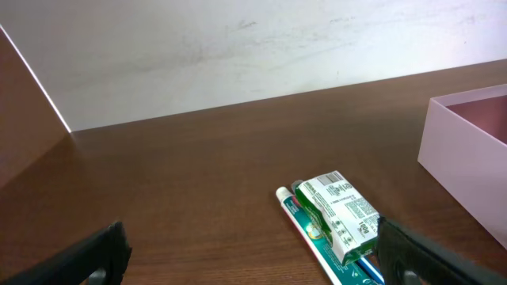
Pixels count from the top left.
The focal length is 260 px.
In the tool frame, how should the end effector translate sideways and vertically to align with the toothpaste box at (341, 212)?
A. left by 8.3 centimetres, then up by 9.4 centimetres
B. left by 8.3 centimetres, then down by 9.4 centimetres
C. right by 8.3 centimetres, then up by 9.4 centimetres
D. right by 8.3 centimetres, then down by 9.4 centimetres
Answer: D. right by 8.3 centimetres, then down by 9.4 centimetres
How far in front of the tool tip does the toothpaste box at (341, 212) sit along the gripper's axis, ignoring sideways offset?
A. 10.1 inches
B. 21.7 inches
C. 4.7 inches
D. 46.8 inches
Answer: C. 4.7 inches
